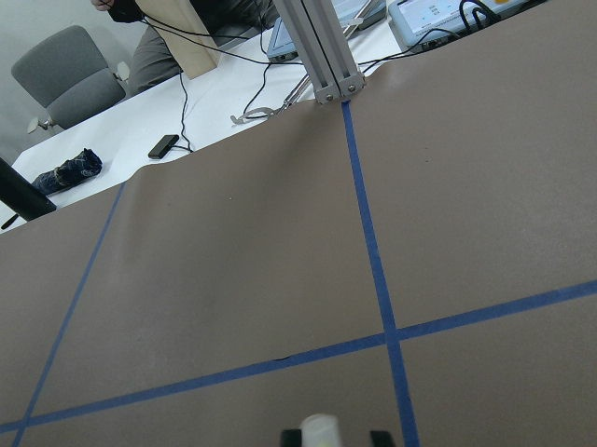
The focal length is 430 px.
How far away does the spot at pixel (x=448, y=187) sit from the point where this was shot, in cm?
41.3
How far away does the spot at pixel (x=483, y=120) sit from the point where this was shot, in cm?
45.1
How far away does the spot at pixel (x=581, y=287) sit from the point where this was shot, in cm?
30.1
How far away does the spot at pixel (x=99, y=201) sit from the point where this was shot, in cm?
72.5
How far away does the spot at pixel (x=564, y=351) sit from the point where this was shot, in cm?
28.0
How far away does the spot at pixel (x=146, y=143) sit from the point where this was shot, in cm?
106.4
